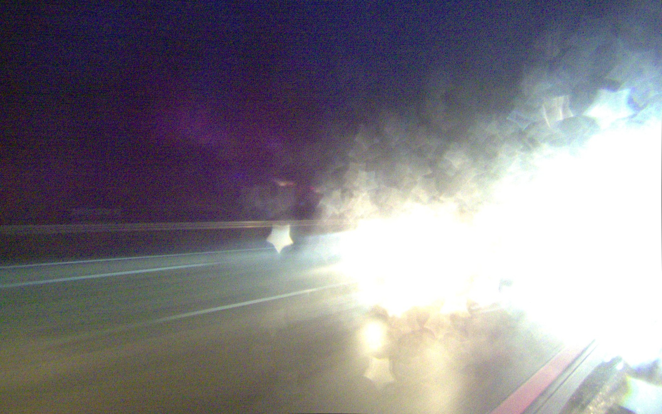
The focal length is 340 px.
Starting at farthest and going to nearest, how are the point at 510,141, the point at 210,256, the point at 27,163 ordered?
the point at 510,141 > the point at 27,163 > the point at 210,256

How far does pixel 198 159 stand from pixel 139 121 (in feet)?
120

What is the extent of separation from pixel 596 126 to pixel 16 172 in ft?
247

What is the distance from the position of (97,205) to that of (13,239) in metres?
2.50

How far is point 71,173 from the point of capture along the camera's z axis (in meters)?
17.7

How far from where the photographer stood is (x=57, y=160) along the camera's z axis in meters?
17.5

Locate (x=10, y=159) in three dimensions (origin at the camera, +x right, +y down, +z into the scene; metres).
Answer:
(-15.11, -1.99, 16.35)

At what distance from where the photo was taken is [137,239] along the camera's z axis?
43.0ft

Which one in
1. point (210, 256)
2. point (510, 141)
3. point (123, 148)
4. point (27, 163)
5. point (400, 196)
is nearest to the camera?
point (210, 256)

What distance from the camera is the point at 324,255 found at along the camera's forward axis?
1014 cm

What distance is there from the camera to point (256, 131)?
39.5 metres

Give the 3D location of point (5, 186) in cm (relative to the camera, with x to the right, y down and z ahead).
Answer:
(-1556, -76, 1659)

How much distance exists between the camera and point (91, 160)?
57.4 ft

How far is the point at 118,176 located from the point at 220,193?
19826 millimetres

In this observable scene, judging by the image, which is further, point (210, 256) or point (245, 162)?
point (245, 162)

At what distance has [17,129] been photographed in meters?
16.9

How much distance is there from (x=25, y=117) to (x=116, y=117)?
12.7 ft

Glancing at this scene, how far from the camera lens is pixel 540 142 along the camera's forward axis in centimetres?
5300

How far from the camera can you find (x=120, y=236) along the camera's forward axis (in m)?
12.8

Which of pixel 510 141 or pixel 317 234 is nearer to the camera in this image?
pixel 317 234

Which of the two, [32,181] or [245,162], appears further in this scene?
[245,162]

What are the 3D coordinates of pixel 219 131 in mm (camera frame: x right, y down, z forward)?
(-11881, -7661, 37910)

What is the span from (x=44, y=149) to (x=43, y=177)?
4.60ft
